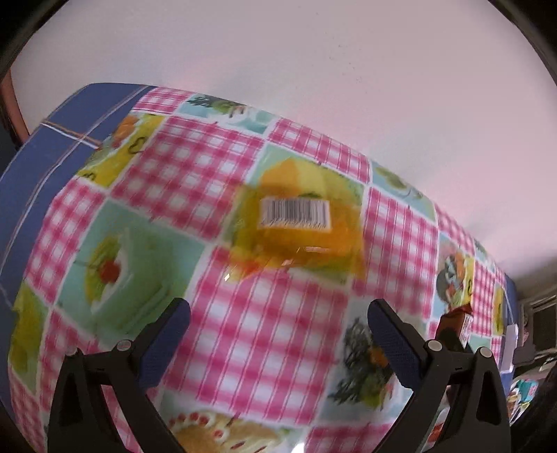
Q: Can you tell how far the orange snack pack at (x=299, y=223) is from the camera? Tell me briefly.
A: The orange snack pack at (x=299, y=223) sits about 144 millimeters away.
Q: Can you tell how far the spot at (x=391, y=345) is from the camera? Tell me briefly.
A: The spot at (x=391, y=345) sits about 77 millimeters away.
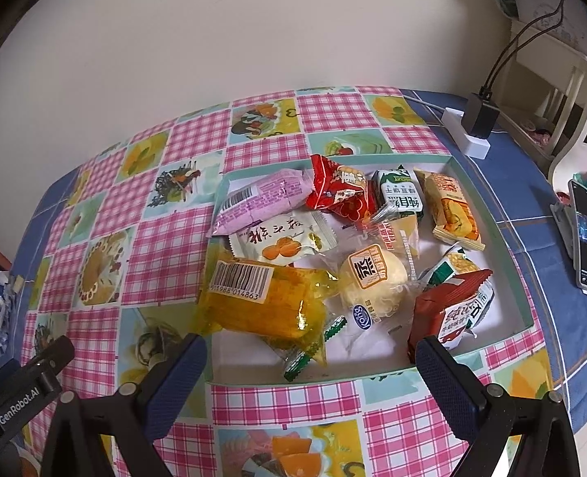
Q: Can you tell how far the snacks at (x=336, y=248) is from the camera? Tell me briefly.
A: The snacks at (x=336, y=248) sits about 206 millimeters away.
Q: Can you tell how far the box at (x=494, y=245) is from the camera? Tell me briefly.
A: The box at (x=494, y=245) sits about 207 millimeters away.
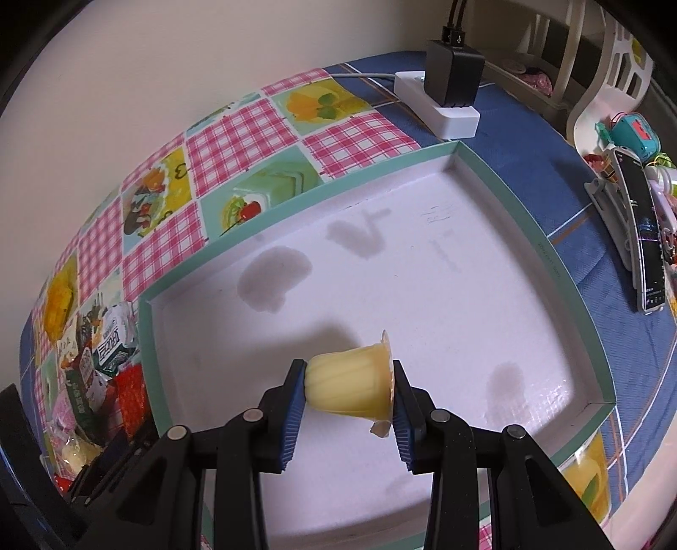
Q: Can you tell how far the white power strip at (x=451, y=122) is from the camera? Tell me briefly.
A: The white power strip at (x=451, y=122) sits about 191 millimeters away.
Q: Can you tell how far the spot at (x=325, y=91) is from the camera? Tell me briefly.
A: The spot at (x=325, y=91) sits about 262 millimeters away.
